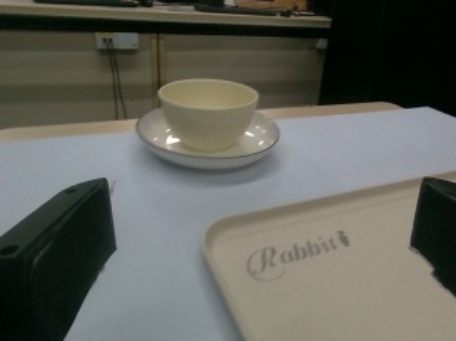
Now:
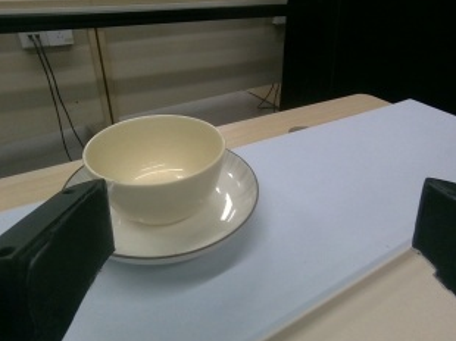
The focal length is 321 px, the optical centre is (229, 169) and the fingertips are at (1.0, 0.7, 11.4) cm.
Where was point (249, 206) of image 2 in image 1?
[269, 143]
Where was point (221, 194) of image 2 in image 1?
[248, 136]
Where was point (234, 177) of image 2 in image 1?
[261, 128]
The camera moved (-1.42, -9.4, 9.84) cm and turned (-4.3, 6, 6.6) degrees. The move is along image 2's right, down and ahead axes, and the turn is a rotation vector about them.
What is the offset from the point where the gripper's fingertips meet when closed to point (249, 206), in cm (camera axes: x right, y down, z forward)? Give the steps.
Match in image 1: (269, 143)
Lens distortion: small
Without the rotation = (269, 143) rotated by (4.3, -6, -6.6) degrees = (231, 116)
Shift in y = 116 - 206 = -90 px
Pixels from centre = 116 - 169 = -53 px
Depth = (focal length × move down - pixels from centre × move ahead) / shift = (321 × (-9.4) - (-53) × 9.84) / (-90) = (-3017.4 - (-521.52)) / (-90) = -2495.88 / (-90) = 27.7 cm
Right of the camera = (x - centre x) × depth / focal length = (249 - 229) × 27.7 / 321 = 1.7 cm
Down from the camera = (y - centre y) × depth / focal length = (206 - 169) × 27.7 / 321 = 3.2 cm
Offset = (right, down, depth) - fingertips = (1.7, 3.2, 27.7) - (1.0, 0.7, 11.4) = (0.7, 2.5, 16.3) cm
Between the fingers? no
